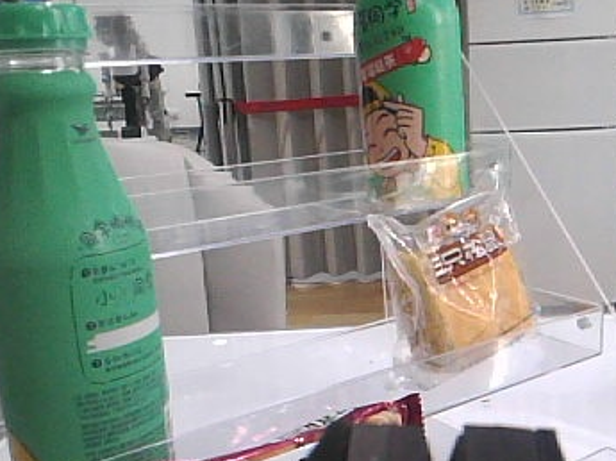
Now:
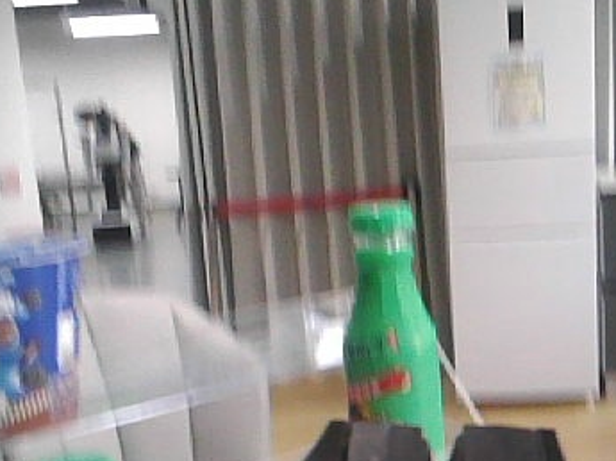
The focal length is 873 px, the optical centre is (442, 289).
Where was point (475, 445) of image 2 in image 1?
on the gripper
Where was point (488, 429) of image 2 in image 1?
on the gripper
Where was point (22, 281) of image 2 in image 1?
out of view
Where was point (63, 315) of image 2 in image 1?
out of view
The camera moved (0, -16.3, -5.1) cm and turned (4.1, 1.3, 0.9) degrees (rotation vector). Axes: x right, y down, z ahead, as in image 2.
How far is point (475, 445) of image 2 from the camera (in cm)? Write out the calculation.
Match in image 1: it moves with the camera, so can't triangulate
Depth ≈ 10.6 cm
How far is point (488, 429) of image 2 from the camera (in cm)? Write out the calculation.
Match in image 1: it moves with the camera, so can't triangulate
Depth ≈ 11.0 cm
